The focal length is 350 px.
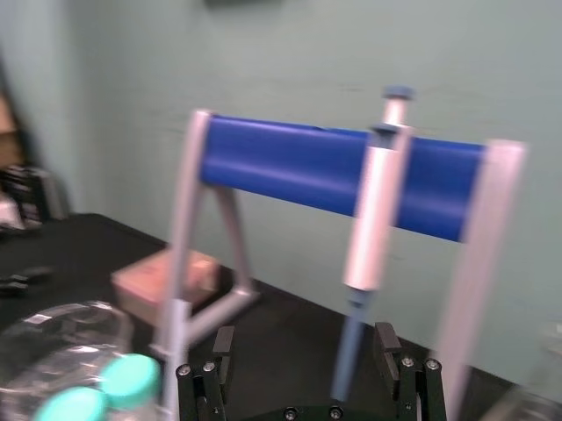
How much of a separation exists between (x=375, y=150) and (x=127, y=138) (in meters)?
1.081

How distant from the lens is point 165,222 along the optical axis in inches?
45.41

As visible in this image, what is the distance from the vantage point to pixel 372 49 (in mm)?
607

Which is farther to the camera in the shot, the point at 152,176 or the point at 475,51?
the point at 152,176

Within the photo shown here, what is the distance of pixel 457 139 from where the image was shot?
57.1 centimetres

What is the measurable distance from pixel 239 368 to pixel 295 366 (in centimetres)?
6.4

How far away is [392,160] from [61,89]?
145.4cm

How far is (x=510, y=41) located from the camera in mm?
493

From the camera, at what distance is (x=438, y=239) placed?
644 millimetres

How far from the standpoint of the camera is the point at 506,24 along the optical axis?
0.491m

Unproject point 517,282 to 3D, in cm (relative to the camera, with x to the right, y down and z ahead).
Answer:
(39.1, 11.2, 57.5)

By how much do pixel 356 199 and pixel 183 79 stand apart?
78.0 centimetres

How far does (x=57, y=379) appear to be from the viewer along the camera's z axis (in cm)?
28.2

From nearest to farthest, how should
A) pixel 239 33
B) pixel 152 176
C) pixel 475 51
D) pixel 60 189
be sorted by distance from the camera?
1. pixel 475 51
2. pixel 239 33
3. pixel 152 176
4. pixel 60 189

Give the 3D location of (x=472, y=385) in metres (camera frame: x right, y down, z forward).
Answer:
(0.206, 0.186, 0.375)

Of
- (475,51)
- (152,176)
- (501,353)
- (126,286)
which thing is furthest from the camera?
(152,176)

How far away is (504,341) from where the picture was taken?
2.024 ft

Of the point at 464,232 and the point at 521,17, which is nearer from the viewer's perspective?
the point at 464,232

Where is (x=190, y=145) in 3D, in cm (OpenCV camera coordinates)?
(-9.9, -7.4, 36.2)

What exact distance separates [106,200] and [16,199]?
500 millimetres

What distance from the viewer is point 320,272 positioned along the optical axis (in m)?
0.827

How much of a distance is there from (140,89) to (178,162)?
0.246 metres

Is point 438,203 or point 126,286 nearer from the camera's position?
point 438,203
